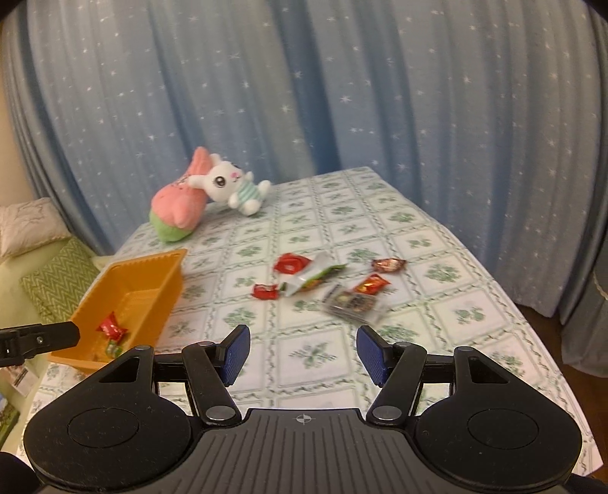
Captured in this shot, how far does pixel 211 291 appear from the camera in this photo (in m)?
0.469

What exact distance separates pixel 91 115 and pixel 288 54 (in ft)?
2.956

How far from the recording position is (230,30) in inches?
25.60

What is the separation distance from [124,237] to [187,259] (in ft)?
3.198

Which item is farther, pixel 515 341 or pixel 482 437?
pixel 515 341

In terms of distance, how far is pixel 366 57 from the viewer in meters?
0.638

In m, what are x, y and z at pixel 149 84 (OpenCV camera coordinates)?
(-0.561, -0.654, 0.773)

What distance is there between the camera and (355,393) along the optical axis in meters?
0.268

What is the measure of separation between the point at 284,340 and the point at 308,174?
614 mm

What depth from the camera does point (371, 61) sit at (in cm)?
65.3

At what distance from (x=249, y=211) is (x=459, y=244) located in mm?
466

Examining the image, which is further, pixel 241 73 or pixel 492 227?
pixel 492 227

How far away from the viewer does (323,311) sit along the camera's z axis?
0.376 meters

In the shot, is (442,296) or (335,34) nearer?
(442,296)

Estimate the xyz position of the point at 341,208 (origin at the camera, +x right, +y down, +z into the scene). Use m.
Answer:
(0.082, -0.118, 0.608)

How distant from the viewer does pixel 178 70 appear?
75.4 cm

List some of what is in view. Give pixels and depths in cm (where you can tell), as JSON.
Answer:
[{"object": "blue curtain", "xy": [342, 95], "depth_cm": 74.0}, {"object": "smooth printed tablecloth", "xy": [437, 304], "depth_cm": 33.4}, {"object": "pink plush", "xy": [177, 207], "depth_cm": 59.5}, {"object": "loose snacks", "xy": [323, 281]}]

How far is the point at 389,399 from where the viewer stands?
6.2cm
